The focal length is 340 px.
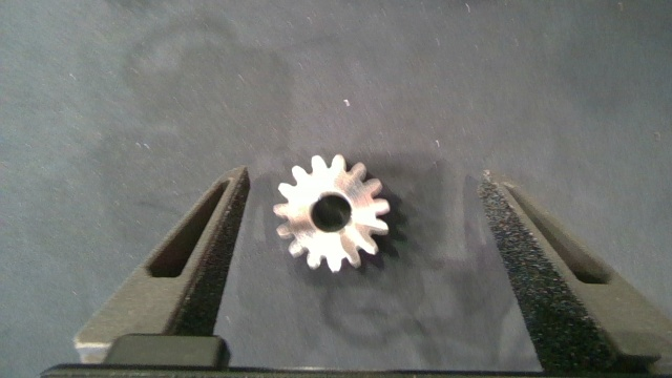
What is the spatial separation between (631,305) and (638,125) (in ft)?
0.380

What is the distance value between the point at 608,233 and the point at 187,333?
171mm

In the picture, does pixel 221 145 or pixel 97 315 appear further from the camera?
pixel 221 145

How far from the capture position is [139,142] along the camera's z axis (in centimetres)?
15.1

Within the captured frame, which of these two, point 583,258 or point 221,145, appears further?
point 221,145

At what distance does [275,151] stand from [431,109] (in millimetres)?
71

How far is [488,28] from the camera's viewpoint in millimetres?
148

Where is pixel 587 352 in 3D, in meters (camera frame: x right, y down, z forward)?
(0.052, 0.034, 0.070)

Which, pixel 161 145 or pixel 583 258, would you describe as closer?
pixel 583 258

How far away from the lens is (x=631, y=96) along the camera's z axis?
0.484 feet

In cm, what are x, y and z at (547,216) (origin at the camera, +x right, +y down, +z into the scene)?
(6.1, 0.8, 9.7)

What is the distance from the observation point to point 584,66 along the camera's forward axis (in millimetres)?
148

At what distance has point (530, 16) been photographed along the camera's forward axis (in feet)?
0.484

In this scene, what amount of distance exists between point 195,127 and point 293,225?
6.6 centimetres

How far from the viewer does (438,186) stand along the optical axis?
0.150 m

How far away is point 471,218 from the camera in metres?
0.150

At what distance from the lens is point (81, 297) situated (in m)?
0.153

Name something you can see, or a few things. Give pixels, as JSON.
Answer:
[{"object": "planetary gears", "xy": [332, 213]}]
